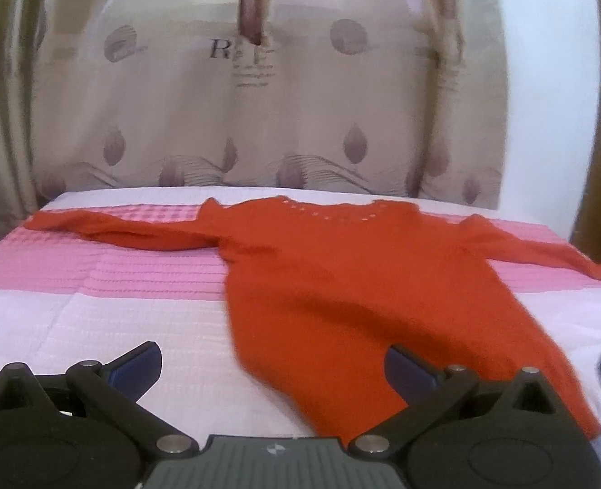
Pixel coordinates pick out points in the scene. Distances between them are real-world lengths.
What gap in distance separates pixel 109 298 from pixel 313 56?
55.5 cm

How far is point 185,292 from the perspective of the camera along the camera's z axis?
36.2 cm

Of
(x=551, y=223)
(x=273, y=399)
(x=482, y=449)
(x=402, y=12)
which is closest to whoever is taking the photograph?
(x=482, y=449)

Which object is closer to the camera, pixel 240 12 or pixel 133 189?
pixel 240 12

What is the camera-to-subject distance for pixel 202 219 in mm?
531

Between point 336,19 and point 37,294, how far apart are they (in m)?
0.683

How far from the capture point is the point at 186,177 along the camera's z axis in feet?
2.260

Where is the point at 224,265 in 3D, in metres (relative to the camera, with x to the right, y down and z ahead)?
(-0.096, 0.026, 0.421)

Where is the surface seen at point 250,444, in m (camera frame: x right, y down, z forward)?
(-0.009, 0.039, 0.058)

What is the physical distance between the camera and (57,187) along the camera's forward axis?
2.042 ft

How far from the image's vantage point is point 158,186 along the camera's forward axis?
0.691 metres

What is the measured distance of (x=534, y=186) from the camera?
775mm

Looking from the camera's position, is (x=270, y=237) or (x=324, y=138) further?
(x=324, y=138)

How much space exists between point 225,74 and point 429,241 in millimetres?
483

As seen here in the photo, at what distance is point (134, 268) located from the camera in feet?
1.305

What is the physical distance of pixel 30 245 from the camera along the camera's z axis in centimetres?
41.9

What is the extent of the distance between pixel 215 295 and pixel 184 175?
0.413 meters

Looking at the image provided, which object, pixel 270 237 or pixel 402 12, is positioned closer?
pixel 270 237

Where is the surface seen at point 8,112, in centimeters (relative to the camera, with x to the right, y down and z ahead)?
(-60.3, -29.4, 46.7)

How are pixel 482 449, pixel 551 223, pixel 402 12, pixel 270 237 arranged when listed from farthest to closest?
pixel 551 223 → pixel 402 12 → pixel 270 237 → pixel 482 449

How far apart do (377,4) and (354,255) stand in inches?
20.39

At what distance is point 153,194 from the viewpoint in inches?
25.46

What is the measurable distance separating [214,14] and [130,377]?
2.180ft
